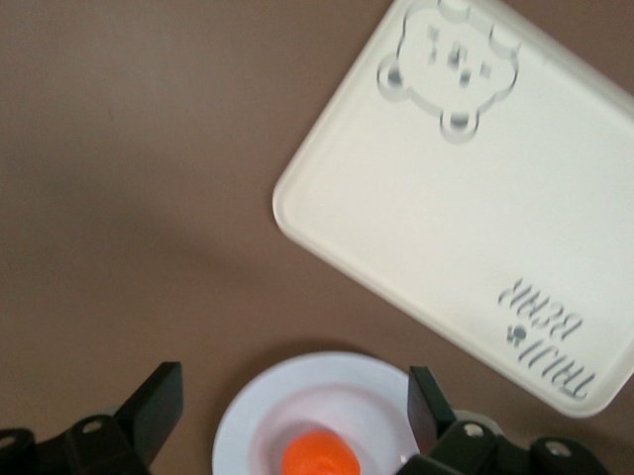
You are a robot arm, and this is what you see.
To line the gripper up with the plate located at (351, 395), it should move 3.9 cm to the right and 9.8 cm down.
Distance from the fingertips to the orange located at (318, 452): 23.1 cm.
Projected onto the approach axis, the distance from the fingertips to the plate located at (351, 395) comes to 18.6 cm.
